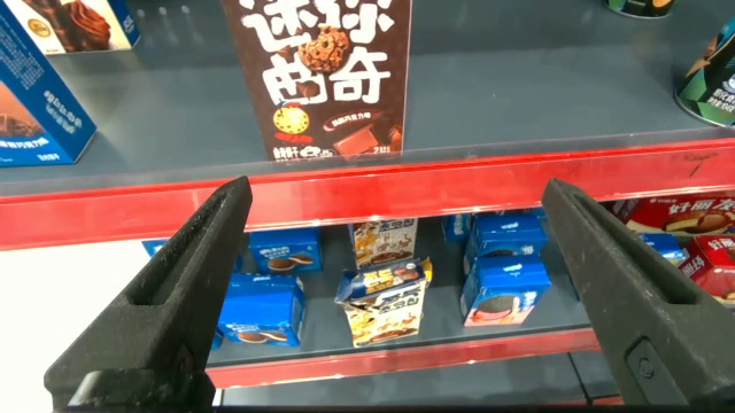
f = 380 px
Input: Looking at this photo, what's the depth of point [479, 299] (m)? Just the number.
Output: 0.536
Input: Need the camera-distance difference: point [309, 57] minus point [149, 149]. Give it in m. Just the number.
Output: -0.068
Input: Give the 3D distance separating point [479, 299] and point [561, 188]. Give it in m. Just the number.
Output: 0.453
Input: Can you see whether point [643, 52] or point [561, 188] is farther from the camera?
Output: point [643, 52]
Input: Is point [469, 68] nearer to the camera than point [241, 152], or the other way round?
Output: point [241, 152]
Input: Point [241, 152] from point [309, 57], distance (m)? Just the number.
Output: 0.096
